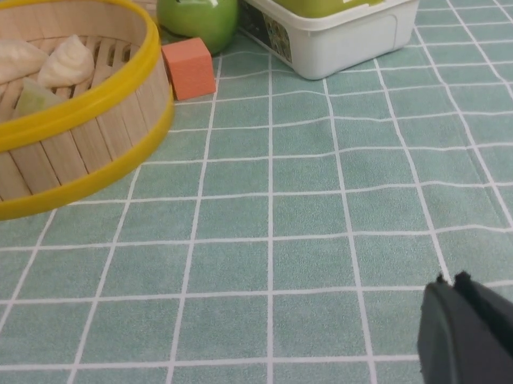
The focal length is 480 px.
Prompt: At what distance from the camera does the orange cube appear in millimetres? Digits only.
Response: 399

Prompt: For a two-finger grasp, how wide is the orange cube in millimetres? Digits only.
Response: 36

